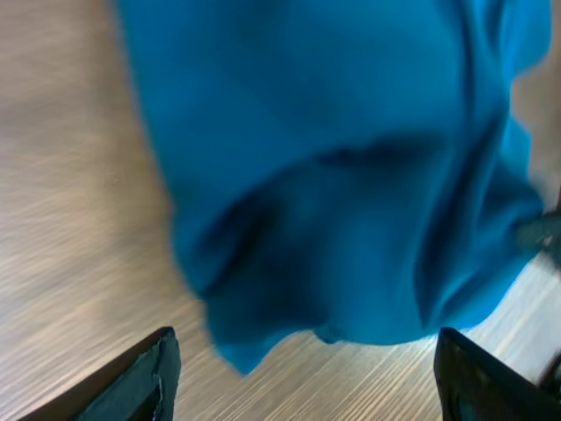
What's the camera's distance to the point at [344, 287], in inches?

8

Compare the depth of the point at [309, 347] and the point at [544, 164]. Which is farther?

point at [544, 164]

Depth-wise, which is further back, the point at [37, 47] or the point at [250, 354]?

point at [250, 354]

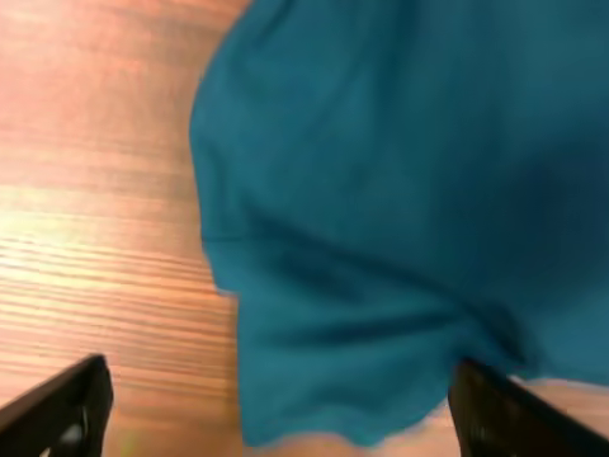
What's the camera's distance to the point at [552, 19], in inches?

8

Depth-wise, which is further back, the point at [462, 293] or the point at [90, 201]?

point at [462, 293]

